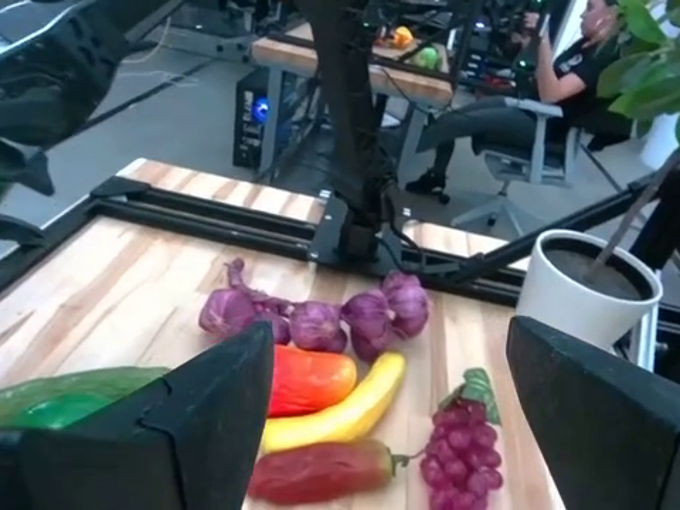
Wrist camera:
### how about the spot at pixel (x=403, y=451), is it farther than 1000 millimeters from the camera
no

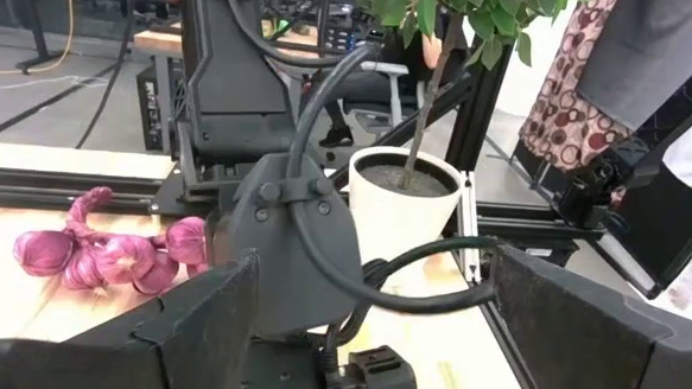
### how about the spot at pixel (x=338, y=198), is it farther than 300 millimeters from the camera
no

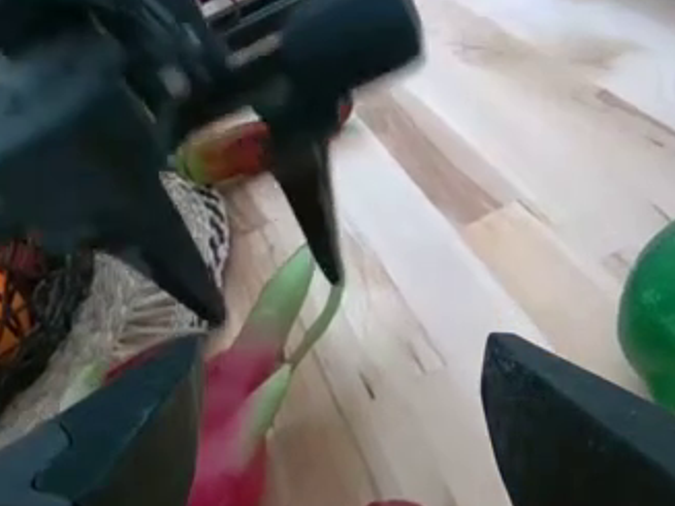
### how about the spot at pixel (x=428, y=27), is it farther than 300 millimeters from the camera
yes

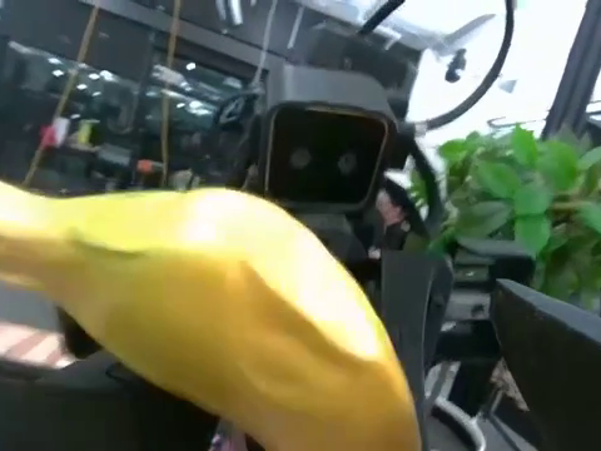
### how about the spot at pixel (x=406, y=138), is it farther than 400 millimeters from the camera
no

